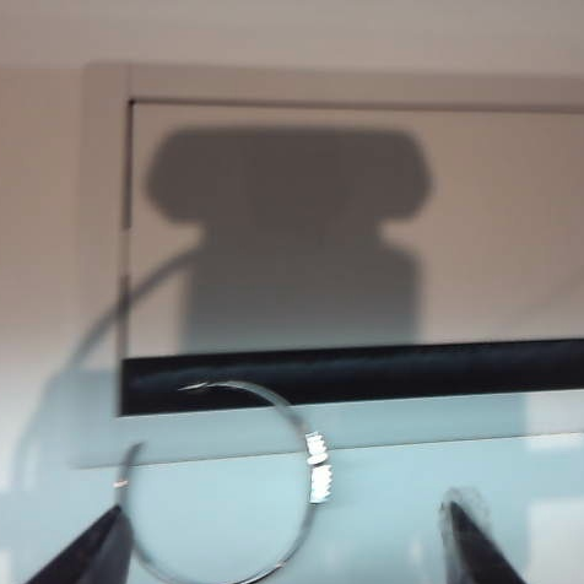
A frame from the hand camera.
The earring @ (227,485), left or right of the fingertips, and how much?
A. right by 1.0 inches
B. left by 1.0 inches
B
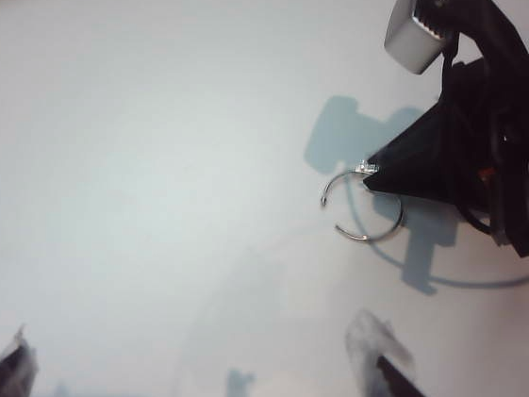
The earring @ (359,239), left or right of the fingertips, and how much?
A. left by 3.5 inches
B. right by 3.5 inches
B
